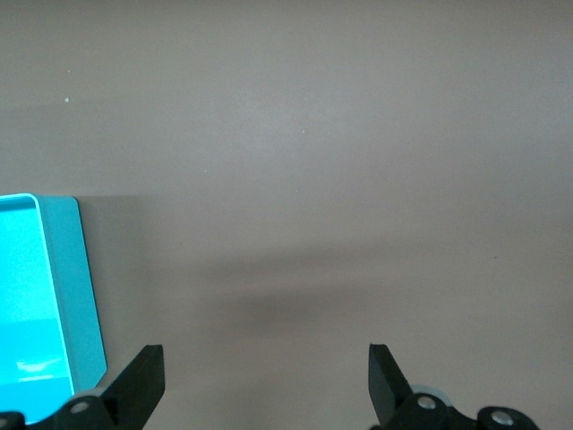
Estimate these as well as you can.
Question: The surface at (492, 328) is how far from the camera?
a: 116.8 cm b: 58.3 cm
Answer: b

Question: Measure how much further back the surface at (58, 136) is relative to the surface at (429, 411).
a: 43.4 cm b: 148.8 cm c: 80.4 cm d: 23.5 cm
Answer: a

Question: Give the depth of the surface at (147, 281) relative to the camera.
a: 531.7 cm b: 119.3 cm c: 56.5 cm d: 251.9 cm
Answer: c

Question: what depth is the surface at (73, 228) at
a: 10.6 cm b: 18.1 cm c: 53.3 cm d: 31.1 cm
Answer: c

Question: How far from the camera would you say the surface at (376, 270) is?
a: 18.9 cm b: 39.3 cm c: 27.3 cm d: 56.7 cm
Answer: d

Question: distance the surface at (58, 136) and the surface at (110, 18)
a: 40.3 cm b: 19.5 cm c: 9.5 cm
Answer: b

